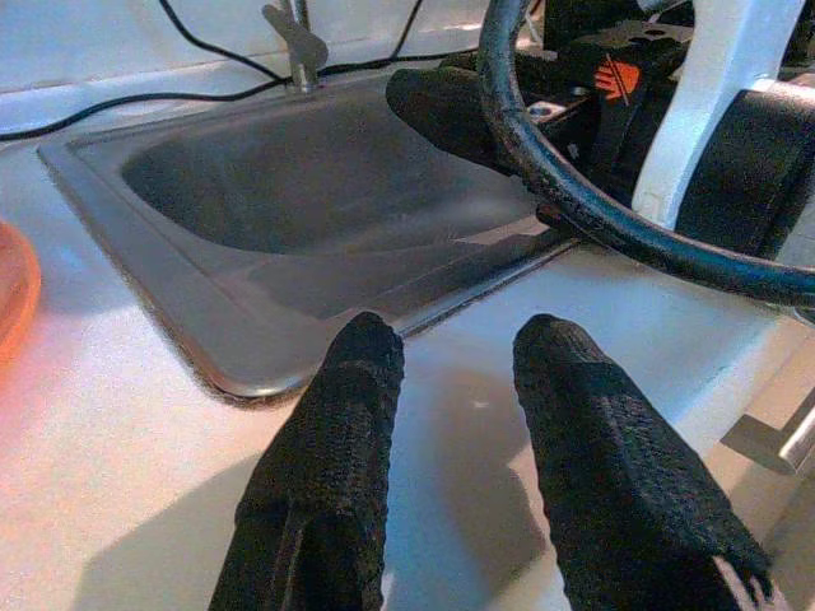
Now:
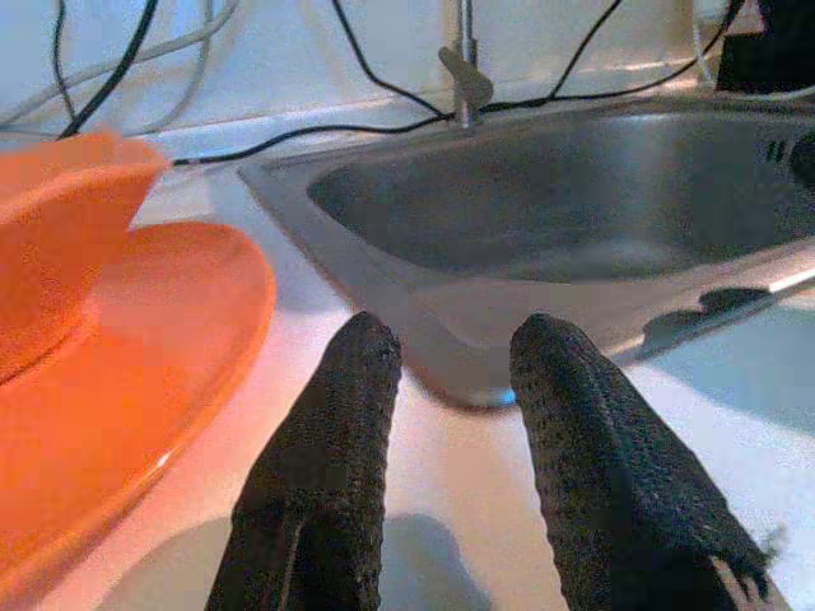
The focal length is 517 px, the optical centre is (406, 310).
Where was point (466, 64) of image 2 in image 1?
[297, 23]
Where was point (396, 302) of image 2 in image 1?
[195, 290]
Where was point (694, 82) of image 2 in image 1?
[527, 41]
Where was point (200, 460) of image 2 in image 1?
out of view
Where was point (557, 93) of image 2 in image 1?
[398, 54]
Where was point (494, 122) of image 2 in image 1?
[335, 85]
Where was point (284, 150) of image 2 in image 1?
[99, 124]
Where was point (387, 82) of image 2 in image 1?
[210, 43]
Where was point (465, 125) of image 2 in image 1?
[304, 89]
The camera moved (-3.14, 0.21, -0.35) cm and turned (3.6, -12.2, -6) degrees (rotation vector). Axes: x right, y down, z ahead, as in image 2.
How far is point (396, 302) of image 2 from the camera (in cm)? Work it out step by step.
Same point in image 1: (195, 290)
Lens distortion: small
Without the rotation = (195, 290) rotated by (-3.6, 12.2, 6) degrees = (316, 308)
Shift in x = 316 - 396 = -80 px
Pixels from centre = 316 - 406 = -90 px
Depth = (focal length × move right - pixels from centre × move ahead) / shift = (517 × (-3.14) - (-90) × (-0.35)) / (-80) = (-1623.38 - 31.5) / (-80) = -1654.88 / (-80) = 20.7 cm
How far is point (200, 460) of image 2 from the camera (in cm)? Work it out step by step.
Same point in image 1: out of view, so can't triangulate
Estimated depth ≈ 14.0 cm
